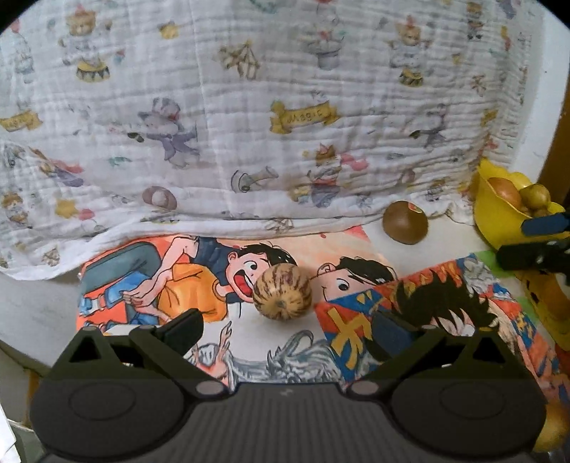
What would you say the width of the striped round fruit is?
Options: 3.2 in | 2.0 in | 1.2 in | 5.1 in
2.0 in
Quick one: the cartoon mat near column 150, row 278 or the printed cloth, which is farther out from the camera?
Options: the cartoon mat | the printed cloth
the cartoon mat
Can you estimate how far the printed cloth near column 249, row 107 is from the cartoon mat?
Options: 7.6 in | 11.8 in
7.6 in
